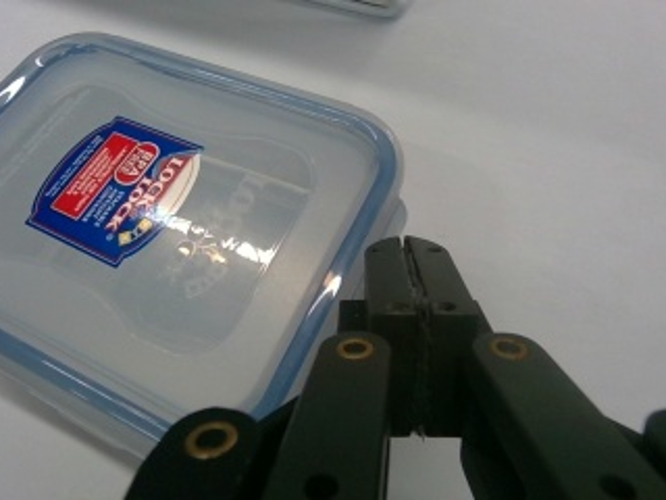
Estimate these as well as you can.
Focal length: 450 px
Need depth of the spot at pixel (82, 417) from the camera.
14.6 cm.
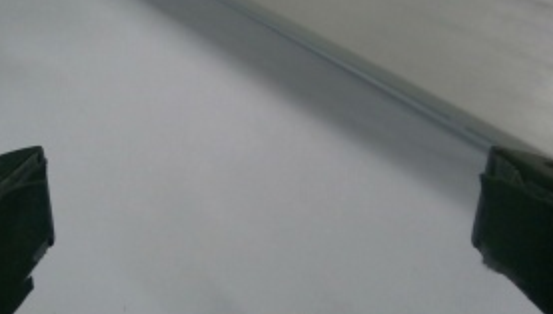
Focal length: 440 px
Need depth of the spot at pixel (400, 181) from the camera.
22.8 cm.
